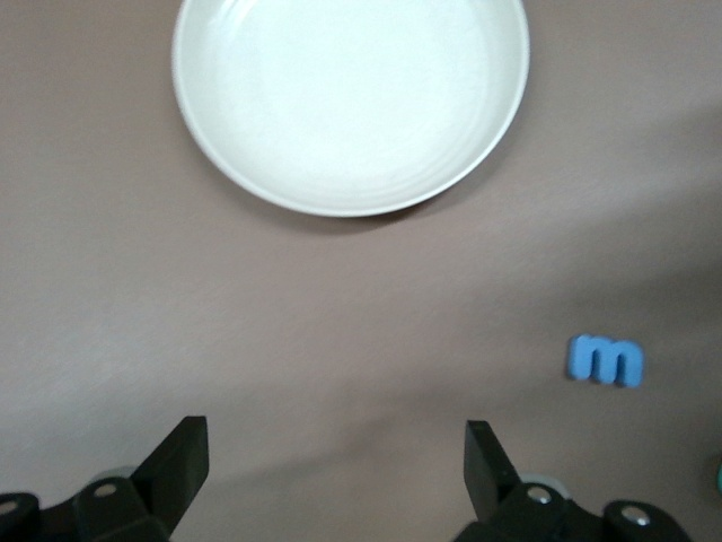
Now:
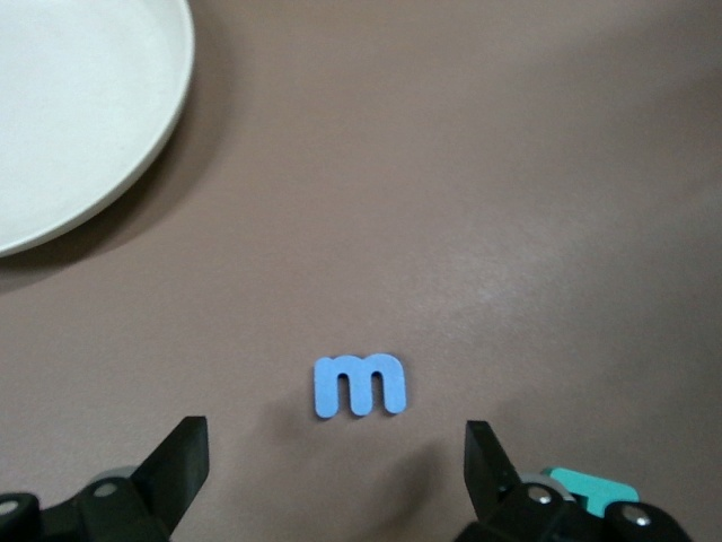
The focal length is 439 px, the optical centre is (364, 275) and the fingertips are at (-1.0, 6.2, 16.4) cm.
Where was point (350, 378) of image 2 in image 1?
[601, 354]
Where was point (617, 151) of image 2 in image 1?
out of view
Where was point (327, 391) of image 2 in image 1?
[586, 360]
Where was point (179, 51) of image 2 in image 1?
[501, 54]
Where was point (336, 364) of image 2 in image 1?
[593, 341]
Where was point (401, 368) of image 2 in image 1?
[640, 356]
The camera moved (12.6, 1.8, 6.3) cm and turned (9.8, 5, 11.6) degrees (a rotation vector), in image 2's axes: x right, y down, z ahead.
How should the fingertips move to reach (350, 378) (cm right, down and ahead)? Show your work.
In image 1: (601, 354)
Lens distortion: small
Corrected for the turn = (601, 354) rotated by (-9.8, -5, -11.6) degrees = (580, 383)
Parallax in x = 580 - 350 = 230 px
Pixels from centre = 580 - 364 = 216 px
Depth = (focal length * move right - pixels from centre * move ahead) / parallax = (439 * 12.6 - 216 * 6.3) / 230 = (5531.4 - 1360.8) / 230 = 4170.6 / 230 = 18.1 cm
Right of the camera = (x - centre x) * depth / focal length = (350 - 364) * 18.1 / 439 = -0.6 cm
Down from the camera = (y - centre y) * depth / focal length = (378 - 275) * 18.1 / 439 = 4.2 cm
Offset = (right, down, depth) - fingertips = (-0.6, 4.2, 18.1) - (-1.0, 6.2, 16.4) = (0.4, -2.0, 1.7) cm
Between the fingers? no
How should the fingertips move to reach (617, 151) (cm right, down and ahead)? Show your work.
In image 1: out of view, so can't triangulate
Depth by eye: about 21.9 cm
Right of the camera: about 12.8 cm
Down from the camera: about -6.3 cm
Offset = (right, down, depth) - fingertips = (12.8, -6.3, 21.9) - (-1.0, 6.2, 16.4) = (13.8, -12.5, 5.5) cm
Between the fingers? no
